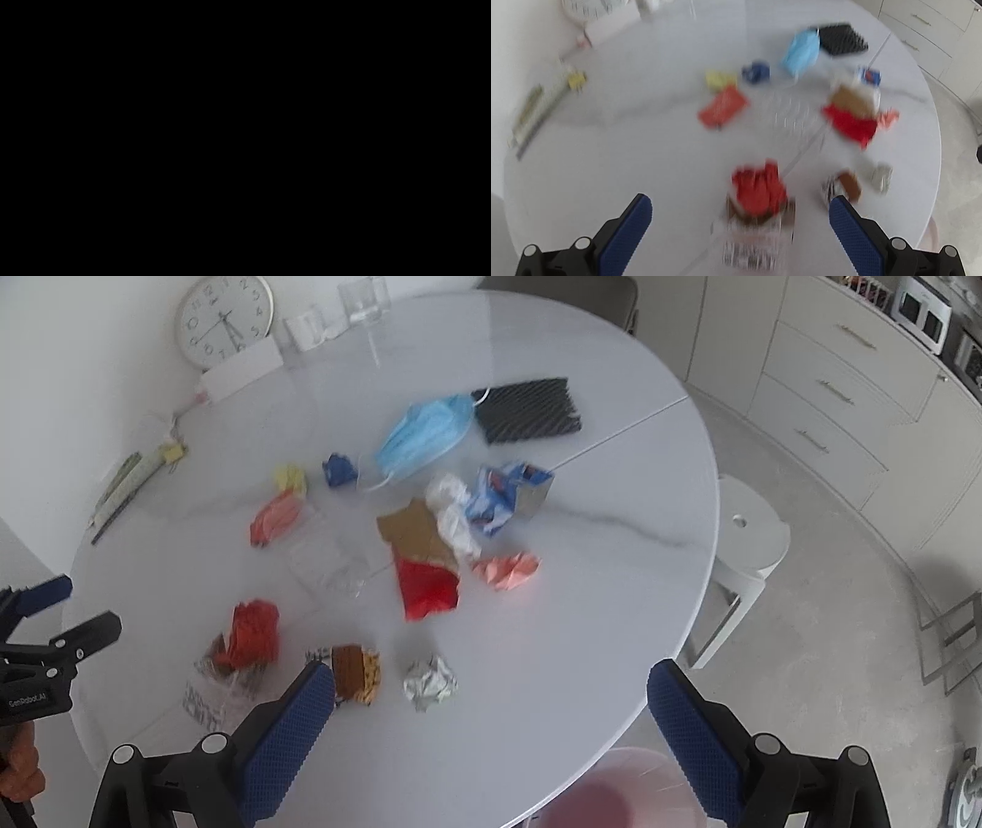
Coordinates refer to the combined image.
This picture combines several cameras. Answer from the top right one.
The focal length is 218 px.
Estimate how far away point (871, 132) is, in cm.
29.9
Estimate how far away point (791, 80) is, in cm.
38.4
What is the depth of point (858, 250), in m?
0.07
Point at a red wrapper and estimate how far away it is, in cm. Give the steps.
Pixel: (760, 196)
Opposite edges: (753, 165), (765, 217)
Size in pixels = √((765 - 753)² + (217 - 165)²) = 53 px
Actual size ≈ 6.4 cm
Distance = focal length × actual size / size in pixels = 218 × 6.4 / 53 = 26.3 cm
